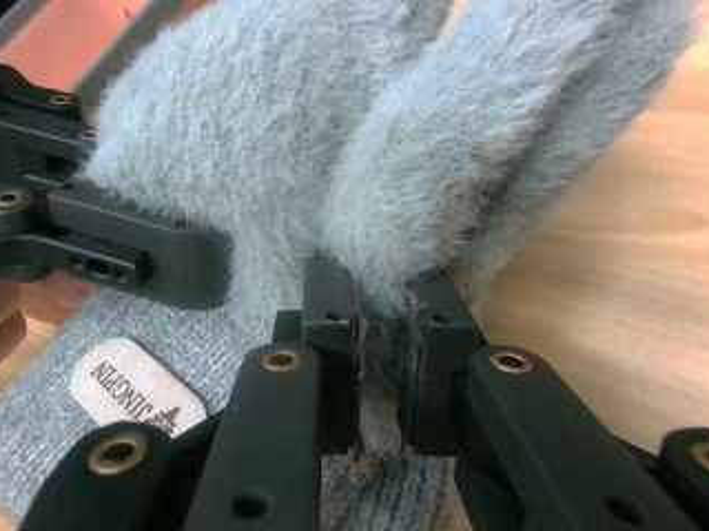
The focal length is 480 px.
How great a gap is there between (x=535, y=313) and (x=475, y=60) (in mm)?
127

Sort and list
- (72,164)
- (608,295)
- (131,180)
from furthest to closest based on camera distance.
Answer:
(608,295) → (72,164) → (131,180)

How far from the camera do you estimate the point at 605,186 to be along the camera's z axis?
200 mm

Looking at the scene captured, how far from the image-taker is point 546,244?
0.196 metres

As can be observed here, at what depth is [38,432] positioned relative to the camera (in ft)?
0.366

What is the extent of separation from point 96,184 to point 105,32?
0.381 m

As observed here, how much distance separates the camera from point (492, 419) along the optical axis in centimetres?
5.8

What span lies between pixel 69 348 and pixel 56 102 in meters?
0.069

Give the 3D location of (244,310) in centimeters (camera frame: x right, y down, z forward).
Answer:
(-2.8, 1.2, 12.1)

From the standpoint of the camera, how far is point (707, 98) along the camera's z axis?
205 mm

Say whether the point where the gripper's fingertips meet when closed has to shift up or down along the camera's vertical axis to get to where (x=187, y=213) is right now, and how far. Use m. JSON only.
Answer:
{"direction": "up", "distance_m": 0.018}

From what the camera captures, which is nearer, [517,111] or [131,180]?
[517,111]

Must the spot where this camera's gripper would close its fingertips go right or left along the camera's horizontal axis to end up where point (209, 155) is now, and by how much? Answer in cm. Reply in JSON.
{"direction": "left", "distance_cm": 3.3}

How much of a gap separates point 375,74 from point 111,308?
0.097 m

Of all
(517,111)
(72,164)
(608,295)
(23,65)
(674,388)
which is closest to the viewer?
(517,111)

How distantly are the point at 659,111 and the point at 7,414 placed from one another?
256 millimetres

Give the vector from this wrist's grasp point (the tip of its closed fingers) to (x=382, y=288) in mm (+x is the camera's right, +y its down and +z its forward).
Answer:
(4, -2, -29)

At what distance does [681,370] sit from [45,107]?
0.206m

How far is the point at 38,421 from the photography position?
11.3 centimetres

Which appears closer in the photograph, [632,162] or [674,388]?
[674,388]

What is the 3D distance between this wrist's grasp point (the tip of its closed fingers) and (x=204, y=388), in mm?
45

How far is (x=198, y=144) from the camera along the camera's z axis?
0.345 feet

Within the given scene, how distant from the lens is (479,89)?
77 millimetres

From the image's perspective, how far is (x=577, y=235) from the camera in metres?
0.194

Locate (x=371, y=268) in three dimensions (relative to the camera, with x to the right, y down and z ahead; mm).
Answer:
(3, 1, 84)

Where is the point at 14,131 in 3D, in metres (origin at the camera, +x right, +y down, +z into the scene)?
(-0.089, -0.035, 0.118)

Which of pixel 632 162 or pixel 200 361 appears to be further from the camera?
pixel 632 162
